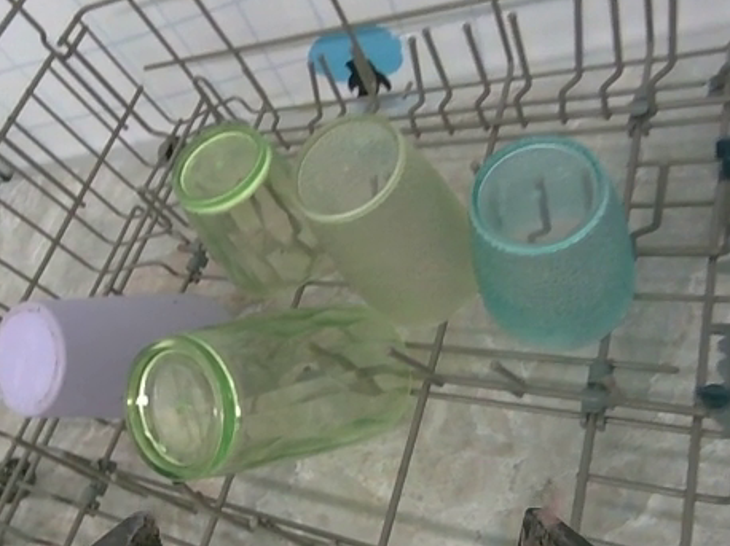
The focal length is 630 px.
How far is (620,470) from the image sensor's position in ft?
1.04

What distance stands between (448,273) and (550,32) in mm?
266

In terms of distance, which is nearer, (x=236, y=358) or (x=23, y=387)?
(x=236, y=358)

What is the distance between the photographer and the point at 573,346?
1.028ft

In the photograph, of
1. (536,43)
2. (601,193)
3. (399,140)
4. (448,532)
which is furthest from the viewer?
(536,43)

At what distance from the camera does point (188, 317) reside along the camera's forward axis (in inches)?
14.40

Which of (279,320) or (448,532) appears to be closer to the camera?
(279,320)

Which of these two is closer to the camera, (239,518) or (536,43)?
(239,518)

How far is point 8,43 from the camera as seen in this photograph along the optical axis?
640 millimetres

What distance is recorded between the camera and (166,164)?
60.3 centimetres

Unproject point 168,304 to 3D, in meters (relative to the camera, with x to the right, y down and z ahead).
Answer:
(-0.117, 0.019, 0.362)

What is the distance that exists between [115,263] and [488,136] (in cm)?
36.6

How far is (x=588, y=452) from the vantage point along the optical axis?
32.0 cm

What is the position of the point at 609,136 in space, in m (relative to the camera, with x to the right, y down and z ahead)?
(0.161, -0.090, 0.428)

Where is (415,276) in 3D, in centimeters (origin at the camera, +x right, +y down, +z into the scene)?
(2.5, 0.2, 31.8)

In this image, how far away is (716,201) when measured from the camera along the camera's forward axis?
35.3 centimetres

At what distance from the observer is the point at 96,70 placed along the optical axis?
0.61 meters

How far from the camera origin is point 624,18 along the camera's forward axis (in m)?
0.47

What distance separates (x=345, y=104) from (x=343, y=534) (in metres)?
0.40

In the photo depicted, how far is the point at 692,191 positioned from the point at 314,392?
0.26 m

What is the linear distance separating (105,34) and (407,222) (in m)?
0.46

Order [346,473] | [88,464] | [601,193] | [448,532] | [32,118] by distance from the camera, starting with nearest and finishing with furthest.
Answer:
[601,193] → [448,532] → [346,473] → [88,464] → [32,118]

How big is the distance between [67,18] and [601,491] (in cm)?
60.9
